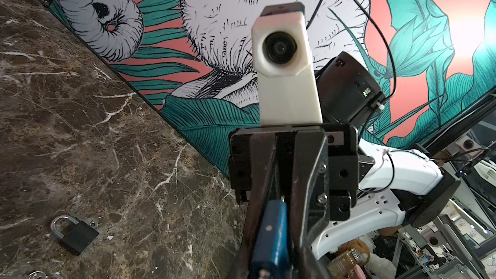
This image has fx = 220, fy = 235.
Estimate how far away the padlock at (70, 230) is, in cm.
26.6
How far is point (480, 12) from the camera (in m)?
0.585
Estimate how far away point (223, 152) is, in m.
0.724
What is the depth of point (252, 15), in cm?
59.4
